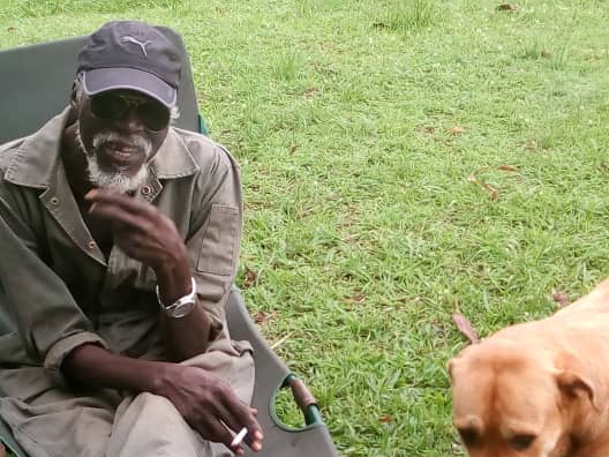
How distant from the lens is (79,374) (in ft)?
10.5

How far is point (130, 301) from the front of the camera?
3.42 m

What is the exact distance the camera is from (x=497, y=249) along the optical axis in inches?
209

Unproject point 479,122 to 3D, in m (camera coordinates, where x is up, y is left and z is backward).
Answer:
(0.72, -1.19, -6.83)

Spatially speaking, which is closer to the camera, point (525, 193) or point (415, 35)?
point (525, 193)

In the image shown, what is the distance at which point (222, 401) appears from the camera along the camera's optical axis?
306 cm

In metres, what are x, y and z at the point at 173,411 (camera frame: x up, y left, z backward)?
(-0.55, 0.39, -3.01)

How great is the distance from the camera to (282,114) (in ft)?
23.0

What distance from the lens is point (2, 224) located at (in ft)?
10.5

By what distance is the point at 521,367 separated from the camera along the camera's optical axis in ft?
9.91

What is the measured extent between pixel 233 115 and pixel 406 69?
4.80 feet

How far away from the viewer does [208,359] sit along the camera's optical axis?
131 inches

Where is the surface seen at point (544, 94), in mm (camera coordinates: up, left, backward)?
(956, -1718, -7158)

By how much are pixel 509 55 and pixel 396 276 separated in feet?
10.8

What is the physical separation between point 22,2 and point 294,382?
696 cm

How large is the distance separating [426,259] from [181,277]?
2.40 m

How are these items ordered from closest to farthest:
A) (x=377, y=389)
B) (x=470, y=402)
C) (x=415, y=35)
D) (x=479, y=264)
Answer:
1. (x=470, y=402)
2. (x=377, y=389)
3. (x=479, y=264)
4. (x=415, y=35)

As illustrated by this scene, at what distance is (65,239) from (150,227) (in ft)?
1.33

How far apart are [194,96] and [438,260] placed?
1670 millimetres

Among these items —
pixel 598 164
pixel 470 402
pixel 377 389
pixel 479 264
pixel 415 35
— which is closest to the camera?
pixel 470 402

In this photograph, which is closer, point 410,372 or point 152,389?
point 152,389

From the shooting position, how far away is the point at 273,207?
595 centimetres

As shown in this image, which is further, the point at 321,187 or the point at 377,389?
the point at 321,187
